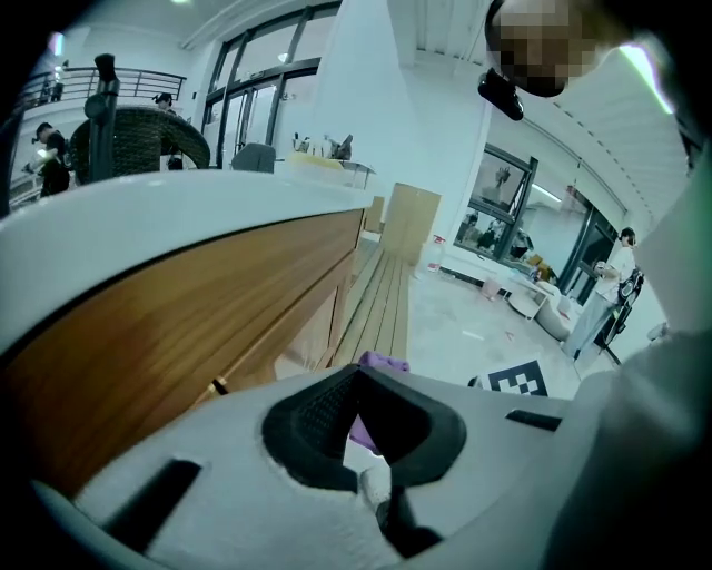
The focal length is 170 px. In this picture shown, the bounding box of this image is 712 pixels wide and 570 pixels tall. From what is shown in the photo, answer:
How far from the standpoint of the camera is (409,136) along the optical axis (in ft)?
5.494

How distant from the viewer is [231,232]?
0.217ft

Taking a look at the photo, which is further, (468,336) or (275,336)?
(468,336)

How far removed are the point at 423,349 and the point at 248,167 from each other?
2.089 m

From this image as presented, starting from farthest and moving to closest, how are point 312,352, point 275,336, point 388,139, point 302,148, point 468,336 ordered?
1. point 388,139
2. point 302,148
3. point 468,336
4. point 312,352
5. point 275,336

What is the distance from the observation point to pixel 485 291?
6.309ft

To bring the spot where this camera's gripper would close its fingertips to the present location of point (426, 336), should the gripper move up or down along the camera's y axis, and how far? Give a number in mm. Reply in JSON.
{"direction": "down", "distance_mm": 351}

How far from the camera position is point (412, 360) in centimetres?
90.9

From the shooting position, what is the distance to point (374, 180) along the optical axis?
2.028m

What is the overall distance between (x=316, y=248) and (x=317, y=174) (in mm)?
121

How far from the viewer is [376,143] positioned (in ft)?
5.944

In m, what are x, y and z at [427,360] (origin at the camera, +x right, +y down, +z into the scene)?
(0.453, 0.497, 0.930)

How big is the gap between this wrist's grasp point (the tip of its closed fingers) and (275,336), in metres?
0.077

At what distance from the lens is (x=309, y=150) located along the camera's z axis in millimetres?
1453

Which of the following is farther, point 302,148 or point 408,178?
point 408,178

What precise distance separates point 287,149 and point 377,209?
6.740 feet

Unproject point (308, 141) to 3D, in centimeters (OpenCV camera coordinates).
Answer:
(-48.2, -145.9, 144.2)

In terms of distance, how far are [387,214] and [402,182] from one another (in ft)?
1.528

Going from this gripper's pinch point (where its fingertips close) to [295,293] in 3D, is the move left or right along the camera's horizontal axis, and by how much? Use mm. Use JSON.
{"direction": "left", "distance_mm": 60}

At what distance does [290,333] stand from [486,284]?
101.17 inches

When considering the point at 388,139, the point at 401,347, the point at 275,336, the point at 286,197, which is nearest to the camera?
the point at 286,197

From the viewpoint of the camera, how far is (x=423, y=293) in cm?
162.4

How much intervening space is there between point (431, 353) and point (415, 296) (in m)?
0.641

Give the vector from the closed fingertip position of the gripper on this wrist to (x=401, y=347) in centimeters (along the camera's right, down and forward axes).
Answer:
(25.0, 32.3, 76.0)

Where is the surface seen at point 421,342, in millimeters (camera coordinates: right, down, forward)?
(449, 421, 1047)

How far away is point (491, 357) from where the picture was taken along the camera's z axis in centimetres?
102.9

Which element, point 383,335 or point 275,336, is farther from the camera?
point 383,335
